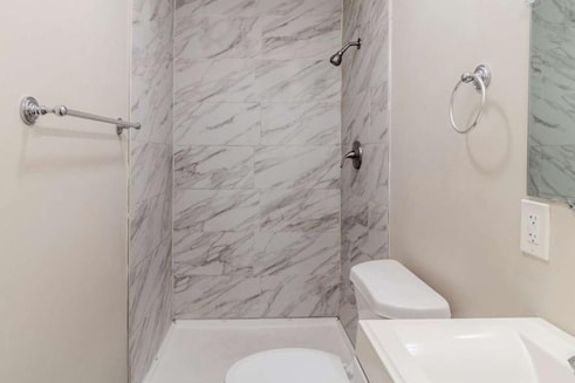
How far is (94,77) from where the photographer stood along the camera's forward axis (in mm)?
1249

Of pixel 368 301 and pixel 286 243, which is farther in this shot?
pixel 286 243

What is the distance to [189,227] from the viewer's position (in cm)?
252

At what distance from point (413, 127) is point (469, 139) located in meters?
0.37

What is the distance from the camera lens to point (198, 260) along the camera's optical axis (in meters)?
2.53

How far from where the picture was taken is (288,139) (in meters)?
2.55

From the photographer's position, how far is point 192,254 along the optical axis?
2.53 metres

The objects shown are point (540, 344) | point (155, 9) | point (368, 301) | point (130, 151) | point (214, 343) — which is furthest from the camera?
point (214, 343)

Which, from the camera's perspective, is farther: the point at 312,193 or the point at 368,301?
the point at 312,193

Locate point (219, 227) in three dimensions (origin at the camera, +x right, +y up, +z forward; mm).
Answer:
(-468, -247, 2540)

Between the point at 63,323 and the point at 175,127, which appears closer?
the point at 63,323

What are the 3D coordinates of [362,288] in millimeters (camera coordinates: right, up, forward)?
(252, -330, 1294)

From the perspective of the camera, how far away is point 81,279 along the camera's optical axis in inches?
46.2

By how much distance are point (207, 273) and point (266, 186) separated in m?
0.72

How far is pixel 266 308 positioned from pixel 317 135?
4.09ft

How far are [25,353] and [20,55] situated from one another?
2.35ft

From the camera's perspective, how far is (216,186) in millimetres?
2521

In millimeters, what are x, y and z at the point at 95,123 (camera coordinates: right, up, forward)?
(-670, 237, 1264)

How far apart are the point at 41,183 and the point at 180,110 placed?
5.29 ft

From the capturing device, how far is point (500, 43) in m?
0.98

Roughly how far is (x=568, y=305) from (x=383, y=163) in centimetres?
107

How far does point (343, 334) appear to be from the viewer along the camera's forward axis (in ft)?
7.96

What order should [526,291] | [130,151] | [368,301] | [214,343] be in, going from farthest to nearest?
[214,343], [130,151], [368,301], [526,291]
